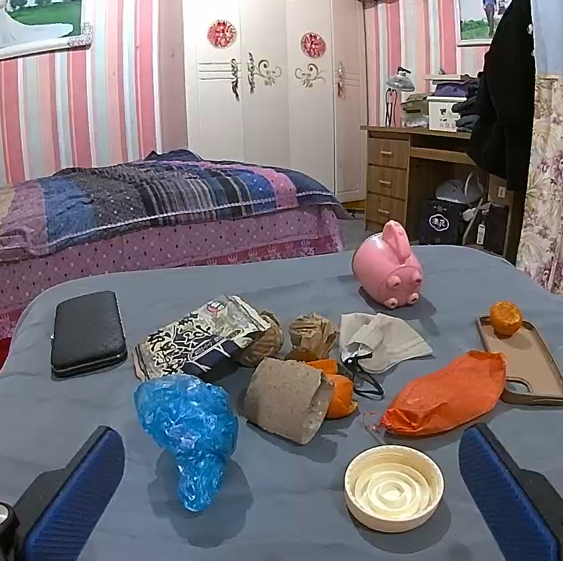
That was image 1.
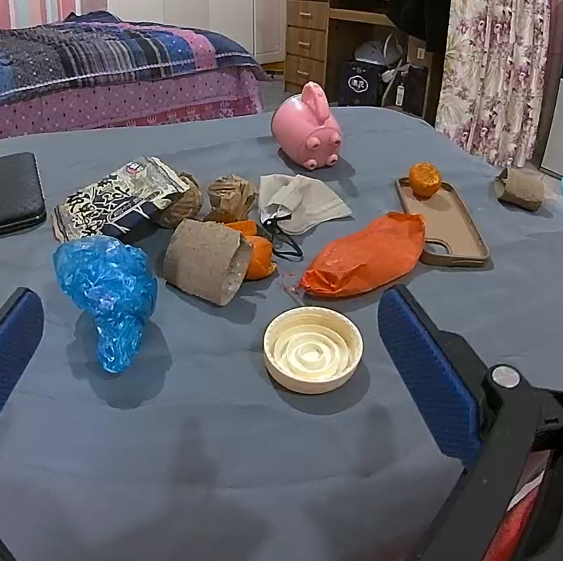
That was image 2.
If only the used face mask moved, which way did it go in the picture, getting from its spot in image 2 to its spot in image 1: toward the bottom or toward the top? toward the bottom
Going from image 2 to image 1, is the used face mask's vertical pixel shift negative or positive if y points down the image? positive
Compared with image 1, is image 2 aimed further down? yes
